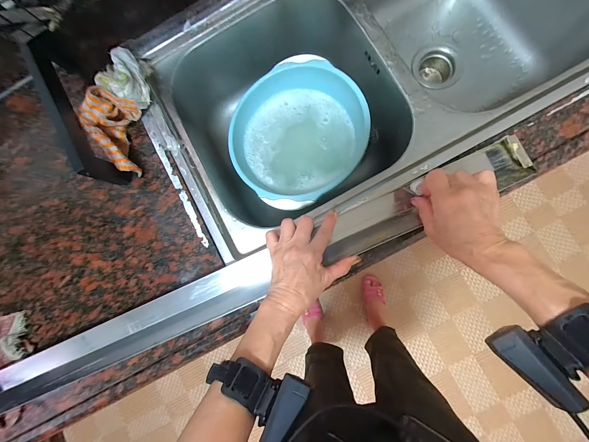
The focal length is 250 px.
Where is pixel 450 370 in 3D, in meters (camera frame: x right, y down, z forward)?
(0.686, 0.656, 1.118)

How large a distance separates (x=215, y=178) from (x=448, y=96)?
556 millimetres

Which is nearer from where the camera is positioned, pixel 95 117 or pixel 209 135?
pixel 95 117

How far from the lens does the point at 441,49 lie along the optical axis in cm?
59.4

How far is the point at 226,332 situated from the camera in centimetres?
38.1

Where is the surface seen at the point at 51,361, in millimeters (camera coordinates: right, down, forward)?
(-371, 215, 388)

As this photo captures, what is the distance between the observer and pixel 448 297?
1.126m

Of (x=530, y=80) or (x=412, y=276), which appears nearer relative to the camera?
(x=530, y=80)

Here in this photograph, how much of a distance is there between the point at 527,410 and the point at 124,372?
1.561 m

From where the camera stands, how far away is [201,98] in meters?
0.545

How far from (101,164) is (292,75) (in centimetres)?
38.1

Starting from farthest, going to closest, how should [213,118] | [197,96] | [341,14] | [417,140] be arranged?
1. [213,118]
2. [197,96]
3. [341,14]
4. [417,140]

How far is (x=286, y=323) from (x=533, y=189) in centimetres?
134.9

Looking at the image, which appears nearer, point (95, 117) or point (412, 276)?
point (95, 117)

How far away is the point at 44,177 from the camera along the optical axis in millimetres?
429

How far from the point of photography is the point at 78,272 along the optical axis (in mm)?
415

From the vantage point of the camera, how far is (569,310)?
210 millimetres

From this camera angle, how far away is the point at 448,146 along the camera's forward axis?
1.239ft

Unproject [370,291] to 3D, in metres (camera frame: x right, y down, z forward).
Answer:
(0.331, 0.309, 1.106)

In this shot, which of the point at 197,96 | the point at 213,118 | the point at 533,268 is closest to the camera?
the point at 533,268

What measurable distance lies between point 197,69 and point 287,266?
0.470 m

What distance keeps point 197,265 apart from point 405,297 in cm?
100.7

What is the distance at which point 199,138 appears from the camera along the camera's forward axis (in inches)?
19.12
